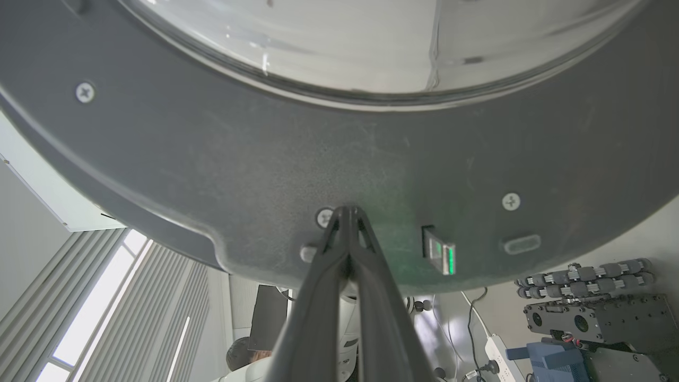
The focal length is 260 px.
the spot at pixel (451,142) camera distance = 0.117 metres
